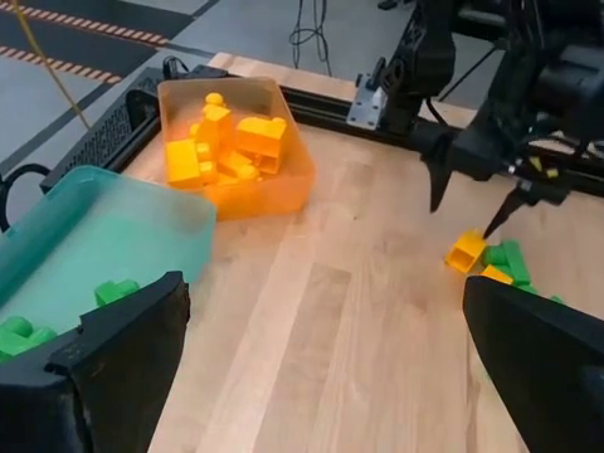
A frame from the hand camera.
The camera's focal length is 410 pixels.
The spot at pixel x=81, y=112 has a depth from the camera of 2.032 metres.
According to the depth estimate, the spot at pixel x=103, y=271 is 0.458 metres from the camera.
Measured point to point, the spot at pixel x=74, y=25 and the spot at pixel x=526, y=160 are 3.099 metres apart.
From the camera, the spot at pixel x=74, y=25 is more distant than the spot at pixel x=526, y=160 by 2.218 metres.
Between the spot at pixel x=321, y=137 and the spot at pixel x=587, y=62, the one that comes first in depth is the spot at pixel x=587, y=62.
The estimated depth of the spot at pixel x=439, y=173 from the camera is 0.503 metres.
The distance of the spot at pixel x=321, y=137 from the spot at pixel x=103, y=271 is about 0.399 metres.
